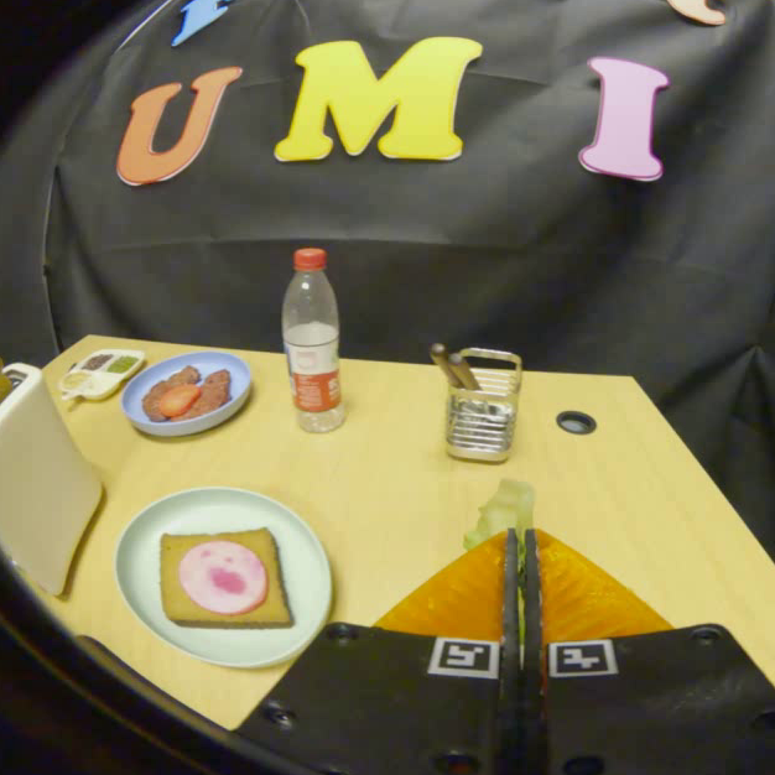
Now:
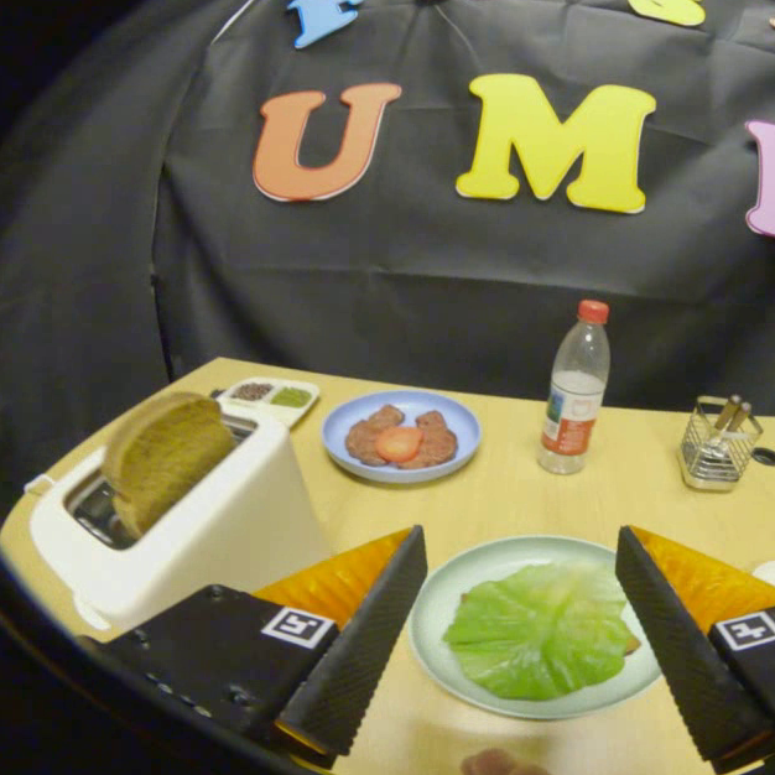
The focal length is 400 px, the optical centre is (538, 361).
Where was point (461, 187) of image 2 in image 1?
[279, 153]
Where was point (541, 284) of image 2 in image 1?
[352, 239]
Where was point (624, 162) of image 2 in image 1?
[440, 110]
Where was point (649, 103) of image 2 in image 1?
[474, 49]
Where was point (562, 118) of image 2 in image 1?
[379, 74]
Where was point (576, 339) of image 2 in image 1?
[294, 288]
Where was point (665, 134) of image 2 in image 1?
[492, 78]
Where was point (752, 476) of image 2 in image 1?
[539, 441]
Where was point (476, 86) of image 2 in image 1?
[302, 56]
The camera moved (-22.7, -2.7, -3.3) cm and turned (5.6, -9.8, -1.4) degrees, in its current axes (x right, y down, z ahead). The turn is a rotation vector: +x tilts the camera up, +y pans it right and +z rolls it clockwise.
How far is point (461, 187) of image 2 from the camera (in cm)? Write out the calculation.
Same point in image 1: (279, 153)
Lens distortion: too large to triangulate
Depth by eye ≈ 65.4 cm
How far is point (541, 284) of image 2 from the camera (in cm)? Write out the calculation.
Same point in image 1: (352, 239)
Lens distortion: too large to triangulate
Depth by eye ≈ 72.4 cm
